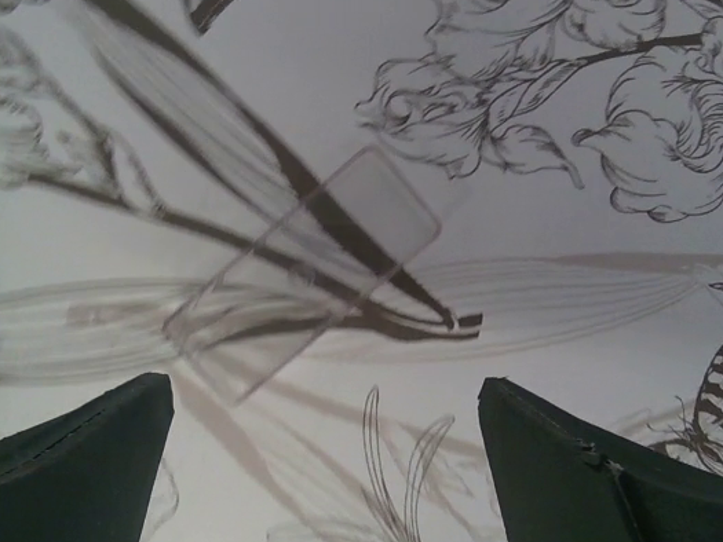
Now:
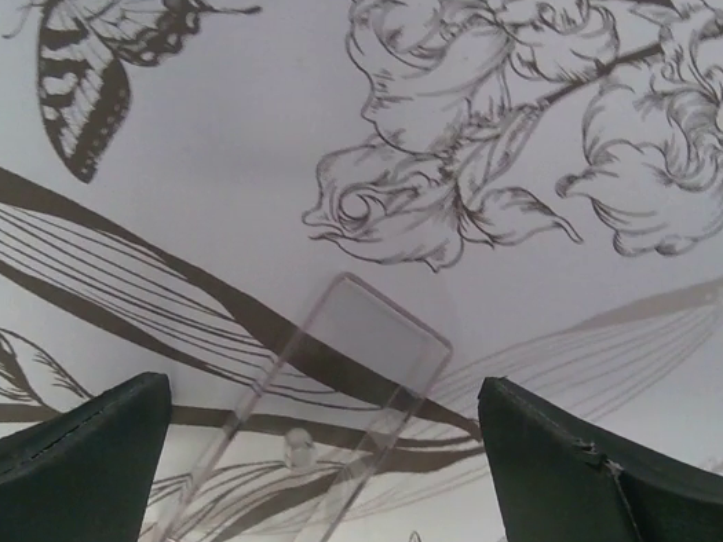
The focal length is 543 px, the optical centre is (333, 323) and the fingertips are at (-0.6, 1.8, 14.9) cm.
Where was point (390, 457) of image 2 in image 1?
[373, 318]
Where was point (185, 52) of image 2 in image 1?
out of view
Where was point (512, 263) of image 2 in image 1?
[517, 189]
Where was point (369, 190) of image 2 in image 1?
[414, 98]
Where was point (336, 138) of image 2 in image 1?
[399, 48]
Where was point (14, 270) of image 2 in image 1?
[133, 87]
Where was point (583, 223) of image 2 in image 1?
[588, 173]
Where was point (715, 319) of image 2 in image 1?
[685, 289]
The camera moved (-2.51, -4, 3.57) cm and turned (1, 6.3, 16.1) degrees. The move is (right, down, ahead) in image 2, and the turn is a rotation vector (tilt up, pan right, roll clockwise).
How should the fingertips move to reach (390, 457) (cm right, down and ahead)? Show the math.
Same point in image 1: (373, 318)
Lens distortion: small
With the camera's turn undone = (373, 318) rotated by (-1, -6.3, -16.1) degrees = (312, 325)
Shift in y = 325 - 457 = -132 px
Pixels from centre = 325 - 323 = 2 px
Depth = (focal length * move down - pixels from centre * move ahead) / shift = (543 * (-4) - 2 * 3.57) / (-132) = (-2172 - 7.14) / (-132) = -2179.14 / (-132) = 16.5 cm
Right of the camera = (x - centre x) * depth / focal length = (390 - 333) * 16.5 / 543 = 1.7 cm
Down from the camera = (y - centre y) * depth / focal length = (457 - 323) * 16.5 / 543 = 4.1 cm
Offset = (right, down, depth) - fingertips = (1.7, 4.1, 16.5) - (-0.6, 1.8, 14.9) = (2.3, 2.3, 1.6) cm
Would the fingertips close on that exact spot? no
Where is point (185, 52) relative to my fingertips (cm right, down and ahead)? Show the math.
Same point in image 1: out of view, so can't triangulate
Estimated depth ~ 14.6 cm
Right of the camera = (x - centre x) * depth / focal length = (185 - 333) * 14.6 / 543 = -4.0 cm
Down from the camera = (y - centre y) * depth / focal length = (52 - 323) * 14.6 / 543 = -7.3 cm
Offset = (right, down, depth) - fingertips = (-4.0, -7.3, 14.6) - (-0.6, 1.8, 14.9) = (-3.4, -9.1, -0.3) cm
Would the fingertips close on that exact spot? no
